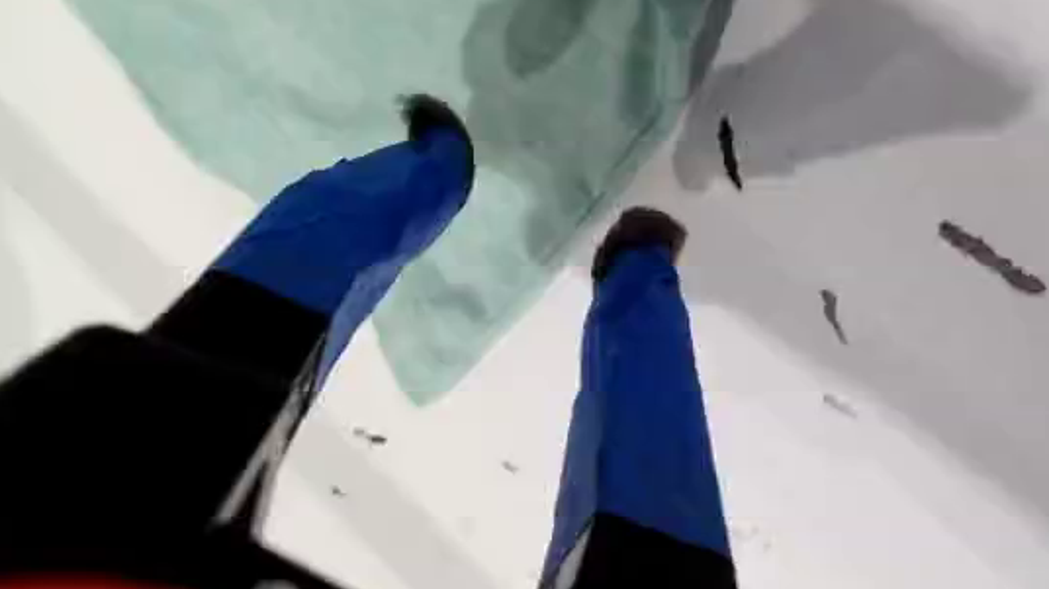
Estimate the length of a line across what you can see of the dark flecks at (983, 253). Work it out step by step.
Real size ≈ 2.0 cm
Endpoints: (940, 225), (1043, 293)
Size in the image = sqrt((1043 - 940)^2 + (293 - 225)^2) = 123 px
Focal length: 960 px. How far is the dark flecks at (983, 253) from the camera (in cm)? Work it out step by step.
Depth = focal length * real size / size in the image = 960 * 2.0 / 123 = 15.6 cm
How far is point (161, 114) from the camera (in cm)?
24.9
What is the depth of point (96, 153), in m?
0.282
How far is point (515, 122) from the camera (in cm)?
19.1
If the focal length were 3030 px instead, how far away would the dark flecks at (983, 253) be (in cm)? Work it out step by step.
Depth = focal length * real size / size in the image = 3030 * 2.0 / 123 = 49.3 cm
